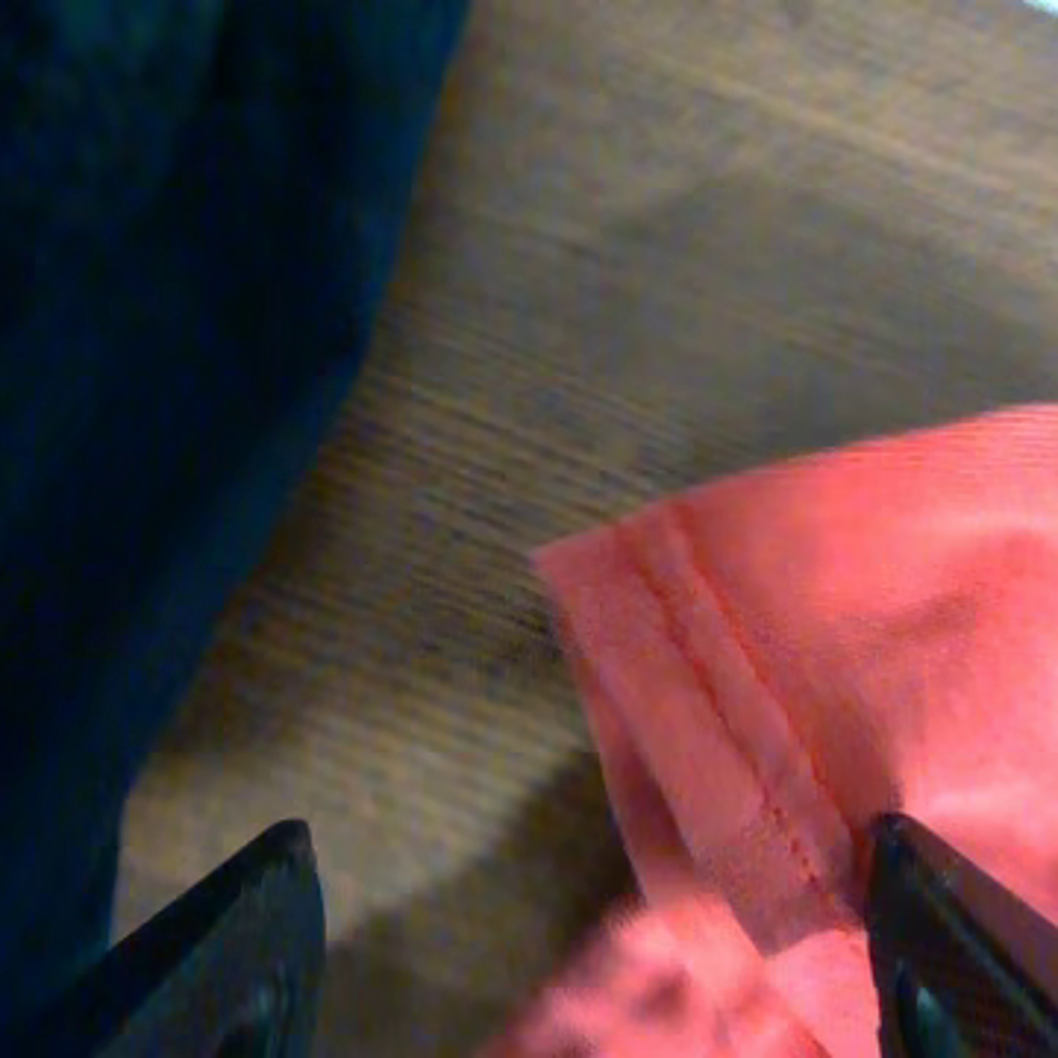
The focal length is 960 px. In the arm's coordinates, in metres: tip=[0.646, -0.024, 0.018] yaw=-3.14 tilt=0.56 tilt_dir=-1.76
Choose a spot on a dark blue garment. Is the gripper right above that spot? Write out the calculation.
Dark blue garment: pixel (60, 407)
Where the gripper would land: (572, 820)
Gap right in the picture ≈ -0.051 m
Gap up in the picture ≈ 0.044 m
Picture right, in the arm's axes = (cos(yaw), sin(yaw)) = (cos(-3.14), sin(-3.14)) = (-1.000, -0.002)
Picture up, in the arm's axes = (-sin(yaw), cos(yaw)) = (0.002, -1.000)
Move = gap right * picture right + gap up * picture up = -0.051 * (-1.000, -0.002) + 0.044 * (0.002, -1.000) = (0.051, -0.044) m
Goal = tip + move = (0.646, -0.024) + (0.051, -0.044) = (0.697, -0.068) m
Length of the move = sqrt(0.051^2 + (-0.044)^2) = 0.067 m
Lined up (within 0.02 m)? 0.067 >= 0.02, so no
